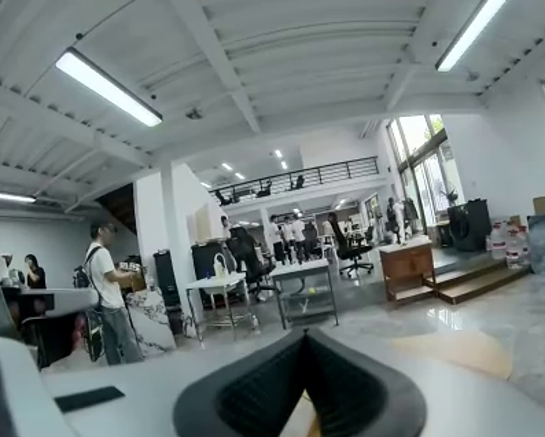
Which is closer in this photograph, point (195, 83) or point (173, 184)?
point (195, 83)

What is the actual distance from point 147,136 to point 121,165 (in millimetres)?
1016

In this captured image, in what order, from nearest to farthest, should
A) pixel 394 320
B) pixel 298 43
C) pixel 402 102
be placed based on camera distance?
pixel 298 43 → pixel 394 320 → pixel 402 102

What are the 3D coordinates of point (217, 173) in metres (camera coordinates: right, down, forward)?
(-1.554, -1.248, 5.777)

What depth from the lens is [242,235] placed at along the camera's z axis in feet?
10.060

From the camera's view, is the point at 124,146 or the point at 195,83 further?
the point at 124,146

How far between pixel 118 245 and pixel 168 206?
2.900 meters

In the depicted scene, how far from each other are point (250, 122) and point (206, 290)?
2234mm

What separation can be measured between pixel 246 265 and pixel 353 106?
2.844 meters

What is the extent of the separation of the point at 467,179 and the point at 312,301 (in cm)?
404.8

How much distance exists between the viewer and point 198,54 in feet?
5.283

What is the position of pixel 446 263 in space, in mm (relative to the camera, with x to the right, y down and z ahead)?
(2620, 678, 2430)

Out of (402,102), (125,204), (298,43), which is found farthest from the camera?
(125,204)

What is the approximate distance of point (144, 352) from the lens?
2231 mm

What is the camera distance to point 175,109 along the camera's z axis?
7.643 ft

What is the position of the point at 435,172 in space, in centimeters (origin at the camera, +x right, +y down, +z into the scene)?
(403.1, -120.3, 414.7)

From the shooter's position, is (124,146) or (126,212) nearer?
(124,146)

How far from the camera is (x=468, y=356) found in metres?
0.571

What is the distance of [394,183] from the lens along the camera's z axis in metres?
4.653

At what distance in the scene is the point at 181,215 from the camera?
3.172m

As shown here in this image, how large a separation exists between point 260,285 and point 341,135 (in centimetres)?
425.9

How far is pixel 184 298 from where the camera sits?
2.935 metres

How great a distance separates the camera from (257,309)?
2845mm
